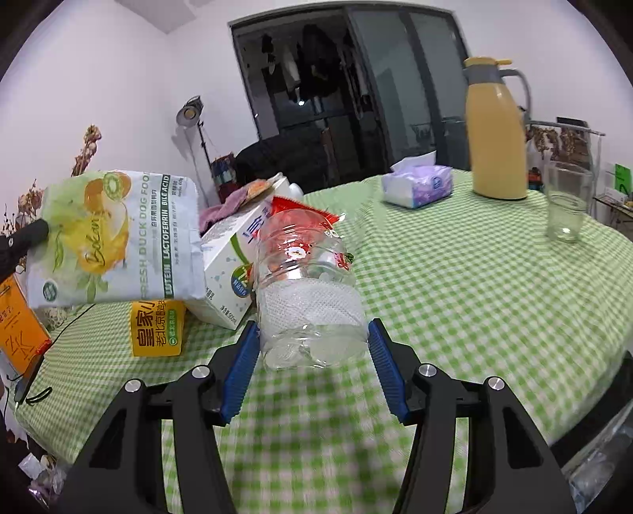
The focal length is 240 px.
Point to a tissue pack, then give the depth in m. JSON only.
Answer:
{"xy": [419, 186], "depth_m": 0.408}

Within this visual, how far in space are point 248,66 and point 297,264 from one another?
366.4 cm

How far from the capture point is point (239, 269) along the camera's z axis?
24.7 centimetres

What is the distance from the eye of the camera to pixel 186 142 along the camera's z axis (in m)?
1.564

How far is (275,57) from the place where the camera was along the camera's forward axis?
2325 millimetres

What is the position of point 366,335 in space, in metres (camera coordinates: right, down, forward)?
(0.025, 0.034, 0.110)

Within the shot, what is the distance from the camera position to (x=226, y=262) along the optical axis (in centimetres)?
23.1

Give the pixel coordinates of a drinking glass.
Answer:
[566, 202]

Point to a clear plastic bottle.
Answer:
[309, 285]

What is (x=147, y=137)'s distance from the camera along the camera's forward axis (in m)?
1.160

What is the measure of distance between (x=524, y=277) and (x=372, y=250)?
0.666 ft

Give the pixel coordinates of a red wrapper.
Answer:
(297,210)

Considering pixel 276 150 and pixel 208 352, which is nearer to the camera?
pixel 208 352

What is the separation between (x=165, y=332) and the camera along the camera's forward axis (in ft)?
0.713

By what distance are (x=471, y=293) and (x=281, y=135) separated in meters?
1.186

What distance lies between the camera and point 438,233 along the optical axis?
0.324m

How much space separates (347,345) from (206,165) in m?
1.978

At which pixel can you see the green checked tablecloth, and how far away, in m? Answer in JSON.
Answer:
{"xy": [455, 285], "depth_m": 0.220}

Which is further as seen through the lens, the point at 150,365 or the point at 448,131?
the point at 448,131

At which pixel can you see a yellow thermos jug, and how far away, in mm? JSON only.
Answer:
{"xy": [495, 131], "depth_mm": 327}

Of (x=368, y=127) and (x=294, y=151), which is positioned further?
(x=368, y=127)

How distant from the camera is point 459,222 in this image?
1.113 ft

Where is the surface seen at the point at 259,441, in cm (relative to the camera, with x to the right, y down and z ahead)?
(-3.7, 12.1, 12.9)
